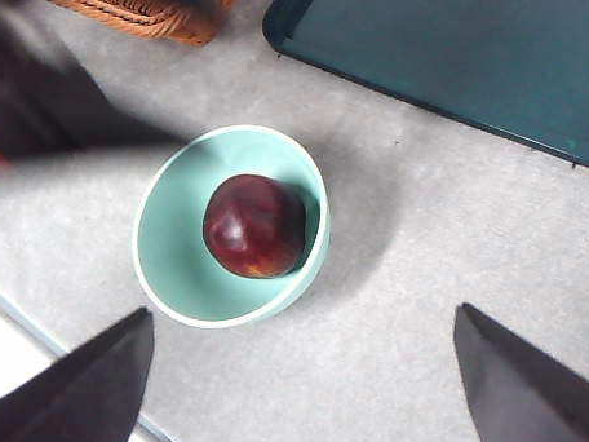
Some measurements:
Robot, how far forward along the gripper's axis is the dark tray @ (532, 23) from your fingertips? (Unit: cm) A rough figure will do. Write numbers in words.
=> twenty-seven centimetres
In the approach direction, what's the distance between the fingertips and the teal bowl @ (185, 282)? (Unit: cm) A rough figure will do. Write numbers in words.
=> nineteen centimetres
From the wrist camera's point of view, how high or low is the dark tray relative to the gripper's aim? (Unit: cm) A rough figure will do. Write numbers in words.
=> up by three centimetres
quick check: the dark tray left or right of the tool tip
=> right
